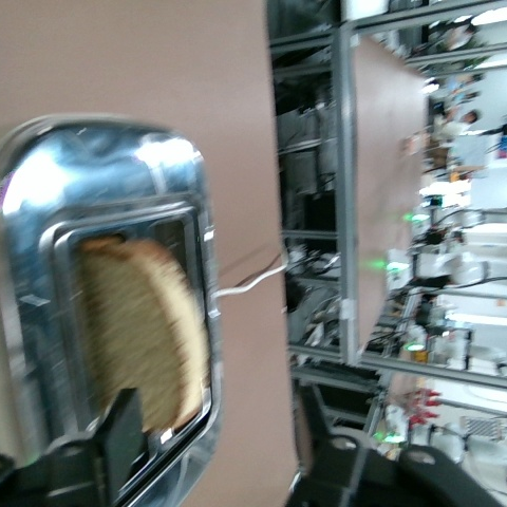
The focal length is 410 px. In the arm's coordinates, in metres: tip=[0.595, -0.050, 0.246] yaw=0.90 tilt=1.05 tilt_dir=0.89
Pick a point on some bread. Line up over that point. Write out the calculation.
Bread: pixel (146, 345)
Where the gripper would land: (93, 368)
Gap right in the image ≈ 0.014 m
Gap up in the image ≈ 0.011 m
Image right, in the arm's axes = (cos(yaw), sin(yaw)) = (cos(0.90), sin(0.90)) = (0.622, 0.783)
Image up, in the arm's axes = (-sin(yaw), cos(yaw)) = (-0.783, 0.622)
Move = gap right × image right + gap up × image up = 0.014 × (0.622, 0.783) + 0.011 × (-0.783, 0.622) = (0.000, 0.018) m
Target = tip + move = (0.595, -0.050) + (0.000, 0.018) = (0.595, -0.032) m
Distance to move = √(0.000² + 0.018²) = 0.018 m
Lined up to begin with (within 0.02 m)? 0.018 < 0.02, so yes
